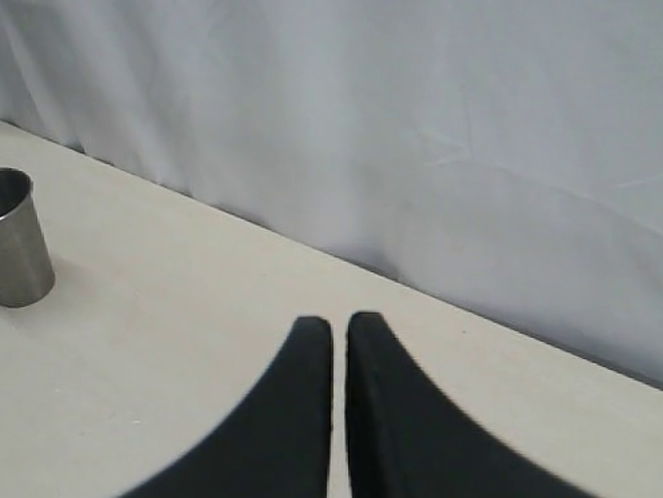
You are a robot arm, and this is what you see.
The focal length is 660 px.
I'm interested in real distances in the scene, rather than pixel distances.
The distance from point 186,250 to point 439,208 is 0.30 metres.
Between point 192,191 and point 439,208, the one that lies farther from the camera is point 192,191.
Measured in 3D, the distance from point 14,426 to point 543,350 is 0.49 metres.
